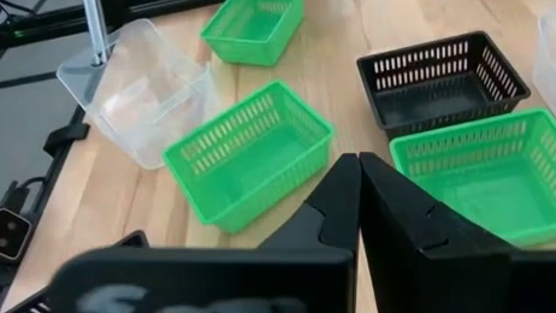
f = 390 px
If you stood where the camera is, facing the same way, which way, left or right, would you turn your head to look straight at the black basket seen at 443,82?
Right
If the photo were rotated a quarter turn counterclockwise, would the black basket seen at 443,82 end up nearer the bottom or top?
Top
